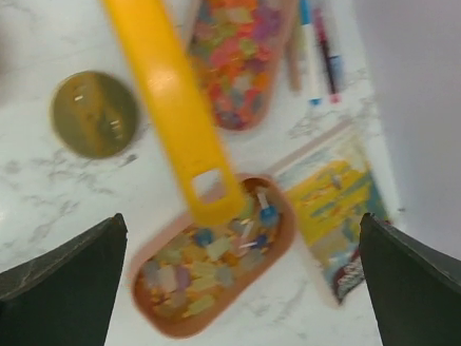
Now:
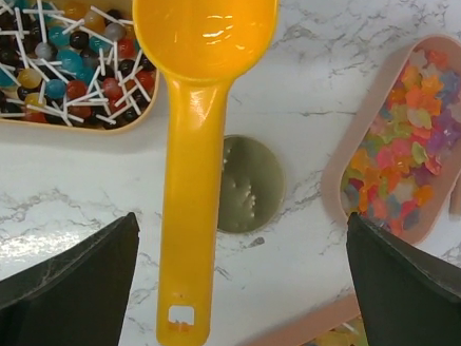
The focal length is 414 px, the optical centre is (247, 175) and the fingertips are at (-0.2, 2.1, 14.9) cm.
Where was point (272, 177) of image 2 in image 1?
[125, 100]
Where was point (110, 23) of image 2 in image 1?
out of view
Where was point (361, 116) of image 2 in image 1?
[186, 27]
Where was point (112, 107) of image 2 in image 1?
out of view
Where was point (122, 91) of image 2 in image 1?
out of view
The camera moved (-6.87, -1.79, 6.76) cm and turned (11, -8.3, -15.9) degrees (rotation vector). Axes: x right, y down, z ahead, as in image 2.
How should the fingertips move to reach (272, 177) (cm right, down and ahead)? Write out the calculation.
Same point in image 1: (125, 100)
Lens distortion: small
Without the rotation = (125, 100) rotated by (-11, 8.3, 15.9) degrees = (202, 160)
Disparity in x = 202 − 272 = -70 px
Pixels from centre = 202 − 247 = -45 px
Depth = (focal length × move right − pixels from centre × move ahead) / disparity = (414 × (-6.87) − (-45) × 6.76) / (-70) = (-2844.18 − (-304.2)) / (-70) = -2539.98 / (-70) = 36.3 cm
Right of the camera = (x − centre x) × depth / focal length = (272 − 247) × 36.3 / 414 = 2.2 cm
Down from the camera = (y − centre y) × depth / focal length = (177 − 175) × 36.3 / 414 = 0.2 cm
Offset = (right, down, depth) − fingertips = (2.2, 0.2, 36.3) − (-0.2, 2.1, 14.9) = (2.4, -1.9, 21.4) cm
Is that point where the fingertips would close? no
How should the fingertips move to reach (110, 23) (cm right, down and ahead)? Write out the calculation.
Same point in image 1: out of view, so can't triangulate
Estimated depth ≈ 31.3 cm
Right of the camera ≈ -10.5 cm
Down from the camera ≈ -11.6 cm
Offset = (right, down, depth) − fingertips = (-10.5, -11.6, 31.3) − (-0.2, 2.1, 14.9) = (-10.3, -13.7, 16.4) cm
Is that point where the fingertips would close? no
